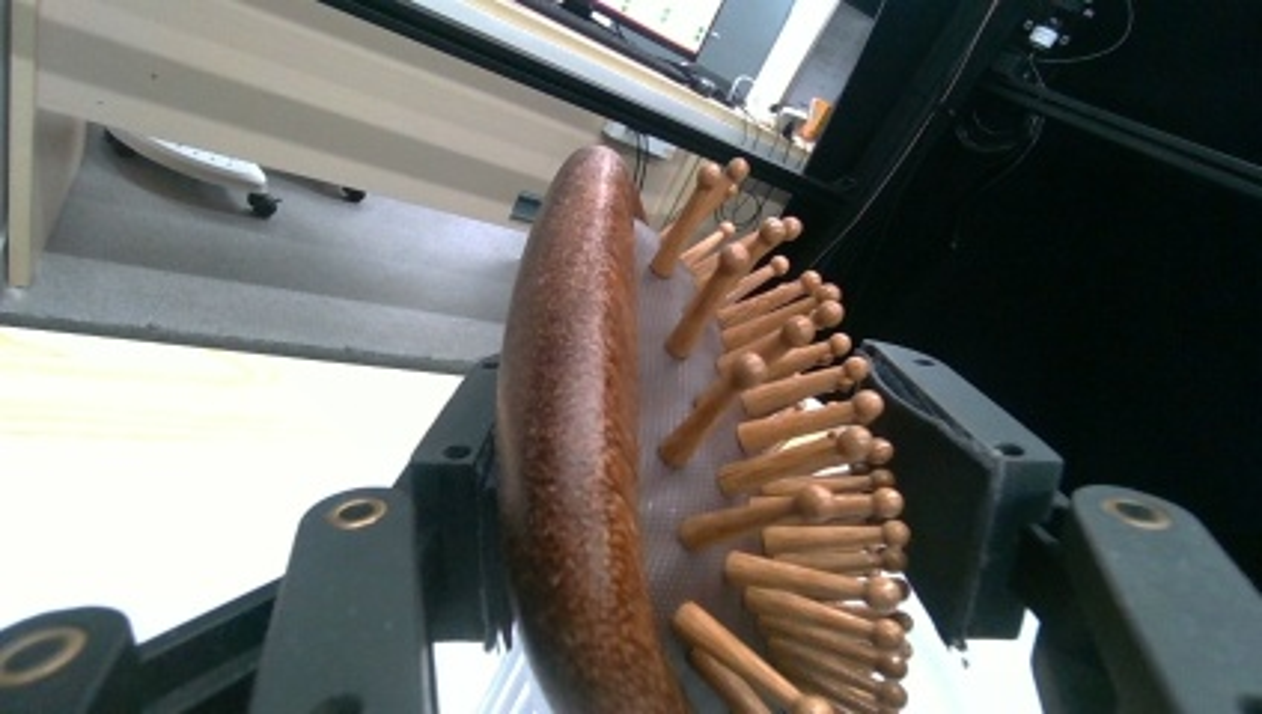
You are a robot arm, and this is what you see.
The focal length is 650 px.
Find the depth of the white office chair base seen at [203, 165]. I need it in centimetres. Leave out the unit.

146.2

